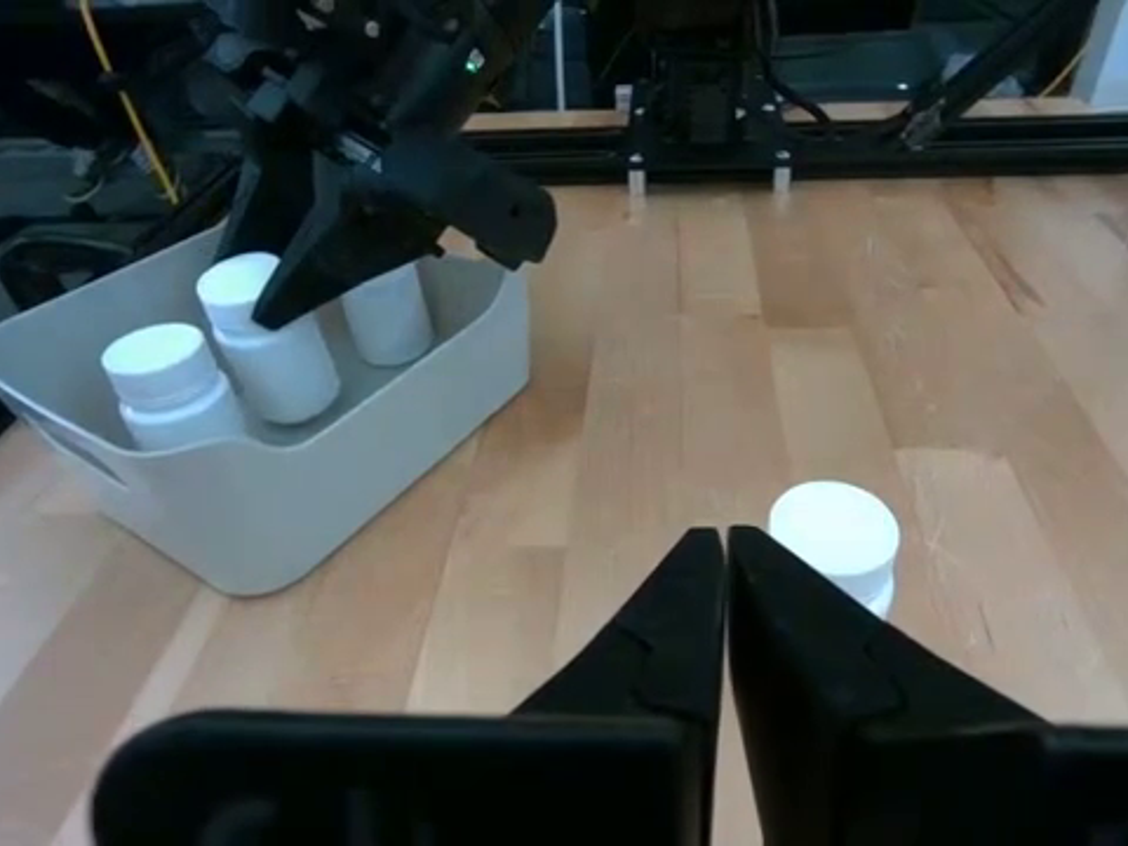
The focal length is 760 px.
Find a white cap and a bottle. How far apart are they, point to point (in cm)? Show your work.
White cap: pixel (158, 360), depth ~ 28.4 cm
Bottle: pixel (283, 367), depth ~ 33.2 cm
Difference across the image ~ 2.5 cm
Depth difference = 33.2 - 28.4 = 4.8 cm
Total distance = sqrt(difference across the image**2 + depth difference**2) = sqrt(2.5**2 + 4.8**2) = 5.4 cm
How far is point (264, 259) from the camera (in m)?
0.326
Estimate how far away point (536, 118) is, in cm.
67.5
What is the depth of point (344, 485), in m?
0.289
